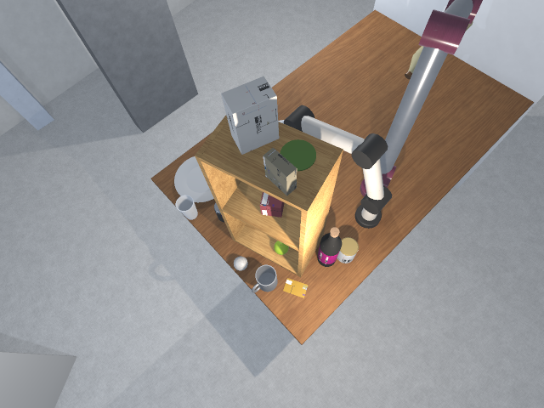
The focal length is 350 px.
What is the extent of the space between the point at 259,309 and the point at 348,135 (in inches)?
56.09

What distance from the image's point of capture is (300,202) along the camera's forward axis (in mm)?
819

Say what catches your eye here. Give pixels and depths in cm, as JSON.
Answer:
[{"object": "mug", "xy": [265, 278], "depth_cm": 139.5}, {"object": "can", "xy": [348, 250], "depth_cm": 131.8}, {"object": "box", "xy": [252, 114], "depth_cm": 77.2}]

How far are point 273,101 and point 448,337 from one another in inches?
77.93

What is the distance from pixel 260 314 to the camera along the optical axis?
2208 millimetres

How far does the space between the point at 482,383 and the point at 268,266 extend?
158.5 cm

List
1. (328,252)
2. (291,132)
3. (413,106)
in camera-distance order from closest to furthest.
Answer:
1. (291,132)
2. (413,106)
3. (328,252)

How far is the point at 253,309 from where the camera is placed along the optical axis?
7.294 feet

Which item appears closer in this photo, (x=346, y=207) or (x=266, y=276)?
(x=266, y=276)

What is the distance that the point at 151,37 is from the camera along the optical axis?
234.7 cm

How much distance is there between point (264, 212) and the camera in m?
1.132

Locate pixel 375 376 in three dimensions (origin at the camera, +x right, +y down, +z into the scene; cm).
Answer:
(59.7, 100.0, 202.8)

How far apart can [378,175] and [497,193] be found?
1.779m

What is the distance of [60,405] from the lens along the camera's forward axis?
2049 millimetres

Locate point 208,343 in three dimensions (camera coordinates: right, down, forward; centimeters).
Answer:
(-38.8, 85.7, 215.1)

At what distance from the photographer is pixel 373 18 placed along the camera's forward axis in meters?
2.007

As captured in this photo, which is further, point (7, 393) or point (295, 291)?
point (7, 393)

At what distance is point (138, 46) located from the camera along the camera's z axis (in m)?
2.322
